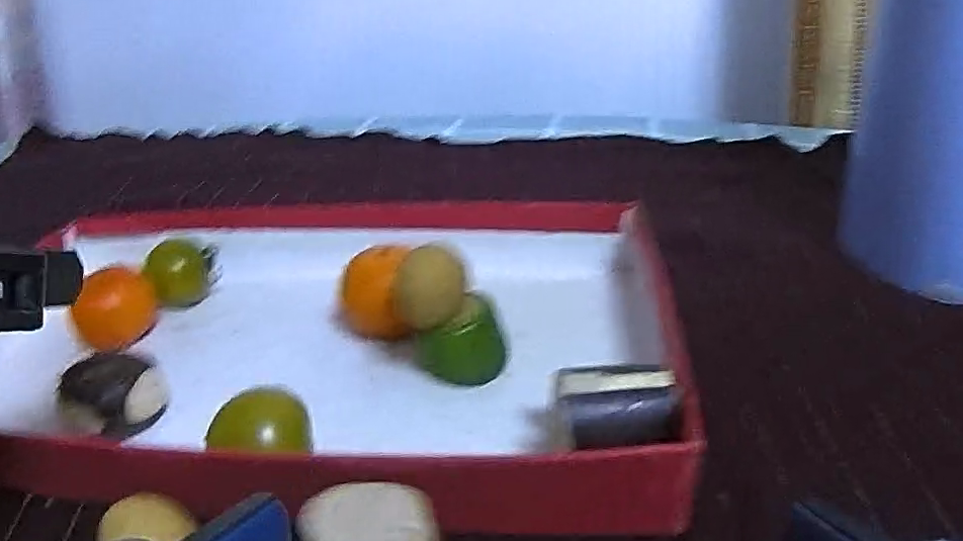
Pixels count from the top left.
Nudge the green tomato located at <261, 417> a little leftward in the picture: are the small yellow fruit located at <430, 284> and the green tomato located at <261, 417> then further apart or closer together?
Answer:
Further apart.
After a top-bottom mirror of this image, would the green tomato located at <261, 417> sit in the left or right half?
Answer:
Left.
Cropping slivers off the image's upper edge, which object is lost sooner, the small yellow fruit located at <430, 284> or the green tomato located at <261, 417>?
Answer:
The small yellow fruit.
